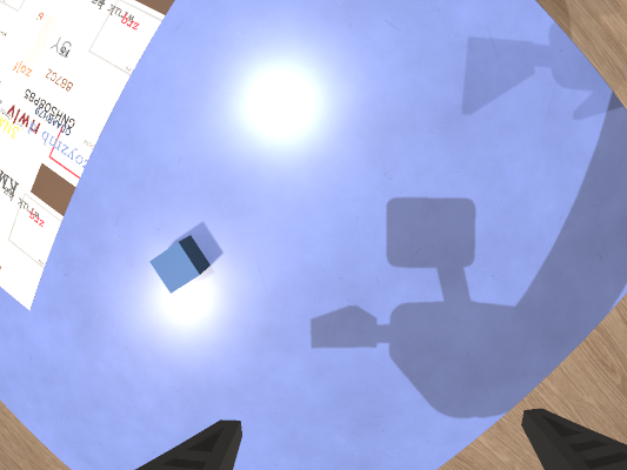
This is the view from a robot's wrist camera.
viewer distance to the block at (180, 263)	11 in
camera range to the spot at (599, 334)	47 in
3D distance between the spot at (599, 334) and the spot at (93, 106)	57 in
